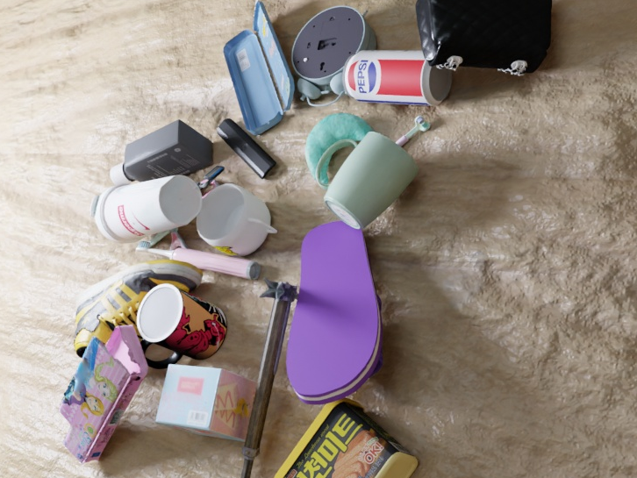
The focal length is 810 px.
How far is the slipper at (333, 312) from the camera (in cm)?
98.1
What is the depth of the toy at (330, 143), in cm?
111.8
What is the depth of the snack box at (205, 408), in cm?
103.7
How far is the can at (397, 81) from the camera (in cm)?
107.1
